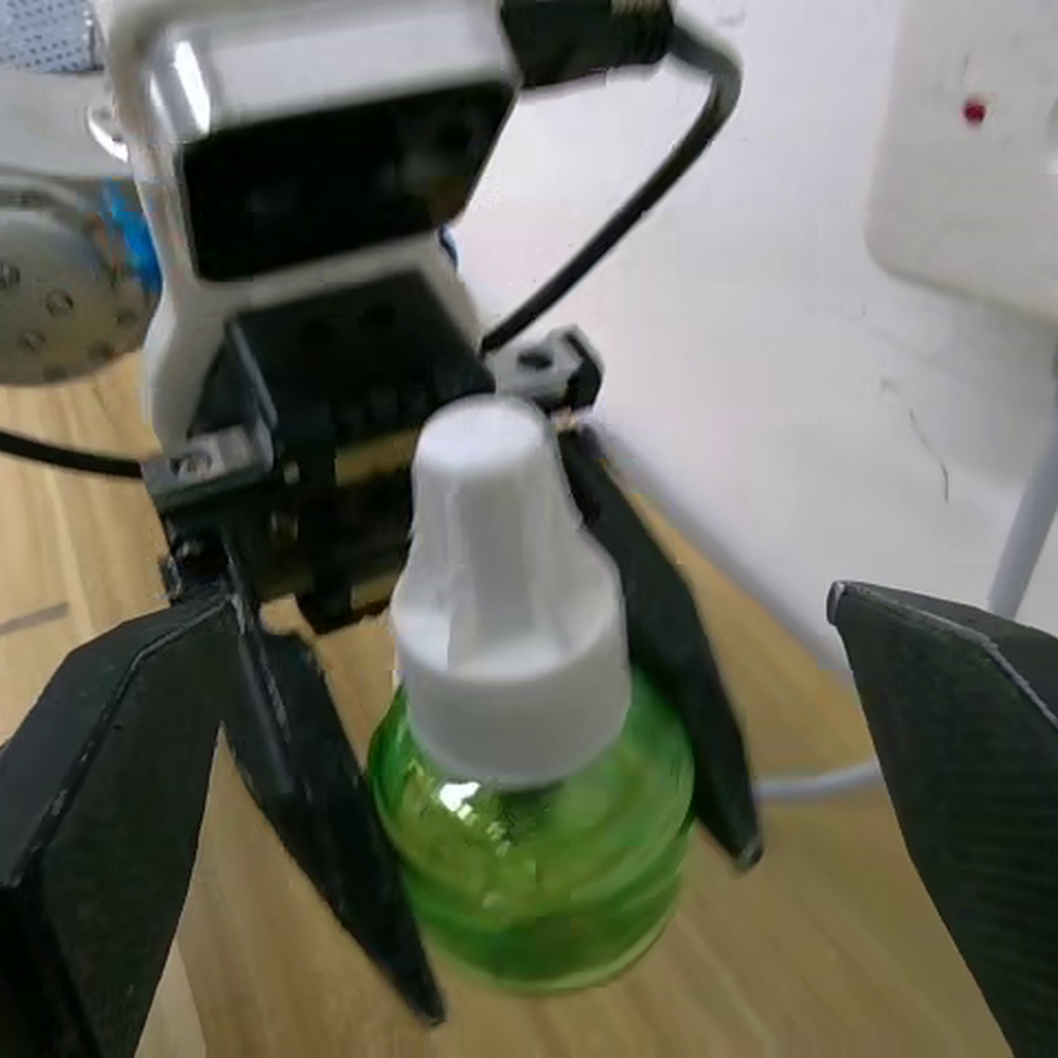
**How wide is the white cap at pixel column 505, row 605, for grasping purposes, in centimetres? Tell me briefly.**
The white cap at pixel column 505, row 605 is approximately 2.6 cm in width.

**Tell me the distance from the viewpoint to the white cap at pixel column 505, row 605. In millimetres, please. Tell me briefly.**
The depth of the white cap at pixel column 505, row 605 is 92 mm.

